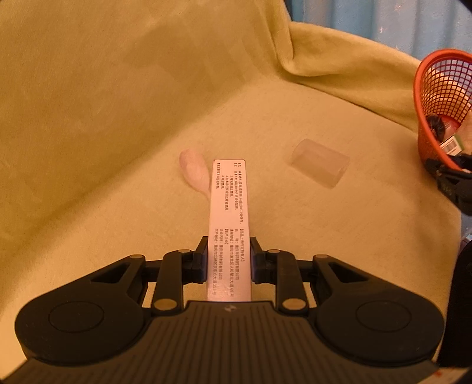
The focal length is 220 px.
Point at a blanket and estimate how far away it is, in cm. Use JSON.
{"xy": [118, 118], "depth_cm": 25.1}
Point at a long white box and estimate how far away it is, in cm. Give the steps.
Location: (229, 213)
Opposite edges: (209, 230), (248, 230)
Size in pixels = 248 - 209 = 39 px
Actual size ≈ 2.4 cm
Distance from the camera = focal length · actual size / size in pixels = 220 · 2.4 / 39 = 13.5 cm
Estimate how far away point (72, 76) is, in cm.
16.9
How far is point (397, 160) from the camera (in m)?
0.305
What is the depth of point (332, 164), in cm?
29.4
